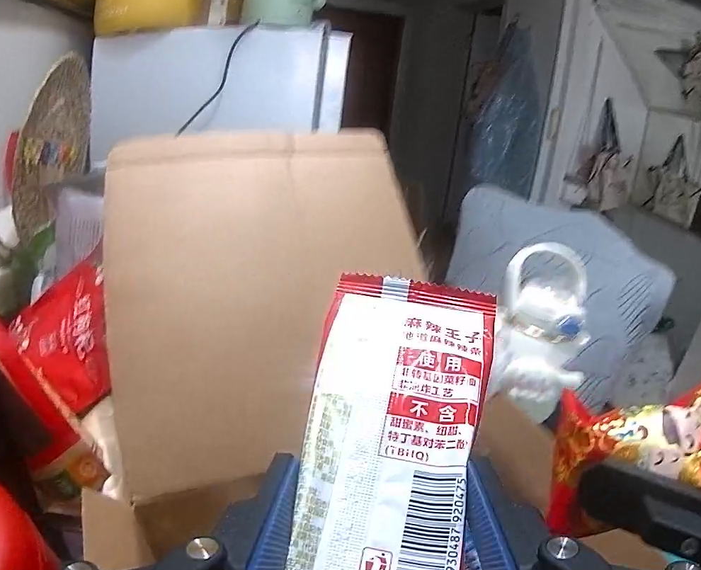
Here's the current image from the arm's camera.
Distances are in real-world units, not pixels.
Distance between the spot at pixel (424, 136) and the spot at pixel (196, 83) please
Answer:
Around 2.759 metres.
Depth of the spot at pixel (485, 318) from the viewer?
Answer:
Its depth is about 0.145 metres.
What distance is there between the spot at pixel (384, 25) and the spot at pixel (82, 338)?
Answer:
I'd say 3.810 metres.
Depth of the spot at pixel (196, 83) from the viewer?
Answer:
I'd say 0.732 metres.
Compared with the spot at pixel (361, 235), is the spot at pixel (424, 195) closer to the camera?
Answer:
no
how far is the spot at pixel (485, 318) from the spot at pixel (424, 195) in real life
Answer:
Straight line: 3.229 metres.
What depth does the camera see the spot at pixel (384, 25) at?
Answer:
Close to 3.298 metres.
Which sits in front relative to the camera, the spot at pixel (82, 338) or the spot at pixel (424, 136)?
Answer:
The spot at pixel (82, 338), it seems.
